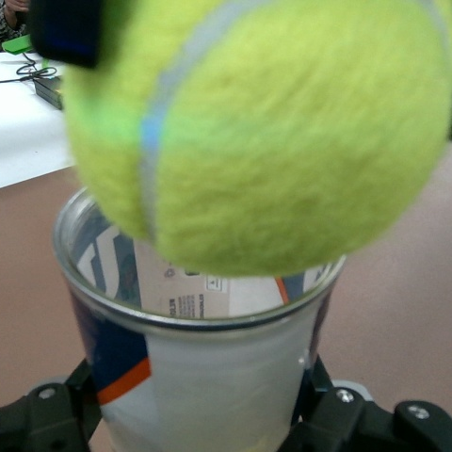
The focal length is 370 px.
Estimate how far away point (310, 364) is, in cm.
11.4
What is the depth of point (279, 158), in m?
0.06
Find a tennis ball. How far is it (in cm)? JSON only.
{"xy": [252, 137], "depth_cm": 6.0}
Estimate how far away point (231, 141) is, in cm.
6.0
